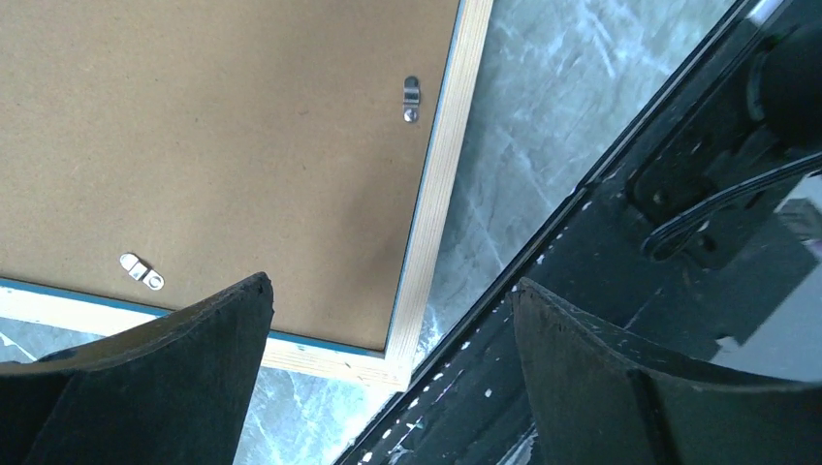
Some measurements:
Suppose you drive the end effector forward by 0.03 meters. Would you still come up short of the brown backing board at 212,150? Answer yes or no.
Yes.

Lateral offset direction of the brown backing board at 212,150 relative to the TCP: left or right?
Left.

